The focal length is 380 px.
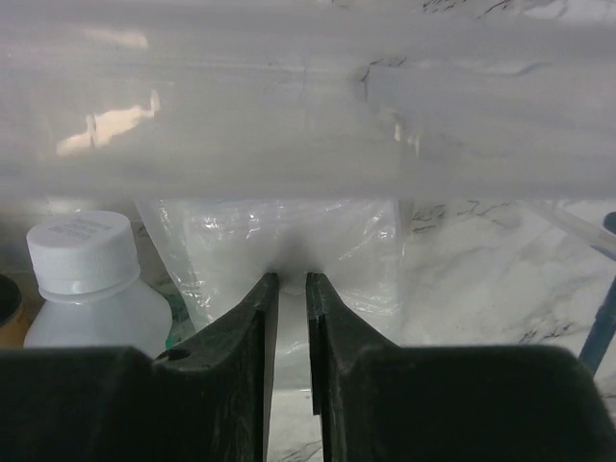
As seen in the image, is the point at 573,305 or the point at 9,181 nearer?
the point at 9,181

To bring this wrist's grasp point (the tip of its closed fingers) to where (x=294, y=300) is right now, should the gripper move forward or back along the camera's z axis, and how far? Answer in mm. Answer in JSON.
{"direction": "forward", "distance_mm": 19}

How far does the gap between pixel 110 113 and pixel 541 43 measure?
153 millimetres

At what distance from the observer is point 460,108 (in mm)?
140

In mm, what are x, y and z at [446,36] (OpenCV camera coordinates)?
(47, -68, 129)

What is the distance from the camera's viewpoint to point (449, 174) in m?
0.151

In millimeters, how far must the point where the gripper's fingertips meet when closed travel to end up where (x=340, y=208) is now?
34

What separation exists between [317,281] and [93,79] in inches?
3.91

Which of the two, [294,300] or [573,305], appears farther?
[573,305]

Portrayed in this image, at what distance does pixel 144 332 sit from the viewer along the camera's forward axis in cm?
12.5

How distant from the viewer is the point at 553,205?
0.163 m

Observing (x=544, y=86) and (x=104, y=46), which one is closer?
(x=104, y=46)

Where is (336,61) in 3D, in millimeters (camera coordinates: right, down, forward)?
(9, -58, 129)

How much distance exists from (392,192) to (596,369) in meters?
0.171

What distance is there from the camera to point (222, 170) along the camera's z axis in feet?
0.460

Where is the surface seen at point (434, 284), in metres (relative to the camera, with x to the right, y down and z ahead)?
(0.057, 0.024, 0.174)

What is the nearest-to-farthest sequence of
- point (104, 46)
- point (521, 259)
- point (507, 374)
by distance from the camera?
point (507, 374) → point (104, 46) → point (521, 259)

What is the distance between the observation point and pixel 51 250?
0.107 meters

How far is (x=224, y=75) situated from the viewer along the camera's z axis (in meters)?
0.127

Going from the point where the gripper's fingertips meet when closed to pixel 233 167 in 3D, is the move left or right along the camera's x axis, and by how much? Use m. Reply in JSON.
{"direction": "left", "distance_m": 0.021}

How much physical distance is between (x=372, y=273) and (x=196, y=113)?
0.096 metres

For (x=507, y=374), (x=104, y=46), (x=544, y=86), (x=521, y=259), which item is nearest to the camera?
(x=507, y=374)

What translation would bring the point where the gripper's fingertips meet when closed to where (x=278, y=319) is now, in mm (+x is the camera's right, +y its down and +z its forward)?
(-7, 21, 22)

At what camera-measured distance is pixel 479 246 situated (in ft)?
0.550

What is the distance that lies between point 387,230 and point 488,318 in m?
0.077

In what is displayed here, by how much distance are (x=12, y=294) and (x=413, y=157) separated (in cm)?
14.9

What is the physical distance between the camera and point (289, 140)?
0.139 meters
